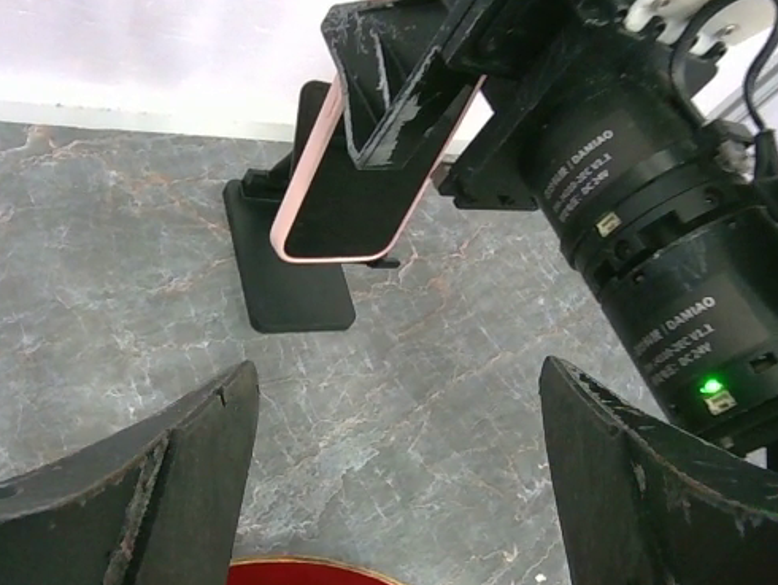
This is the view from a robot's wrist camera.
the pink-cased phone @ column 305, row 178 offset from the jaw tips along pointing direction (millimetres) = 147
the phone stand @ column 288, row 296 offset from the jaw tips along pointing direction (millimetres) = 172
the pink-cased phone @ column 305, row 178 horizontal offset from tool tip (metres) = left 0.045
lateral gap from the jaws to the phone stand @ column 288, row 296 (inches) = left 2.9
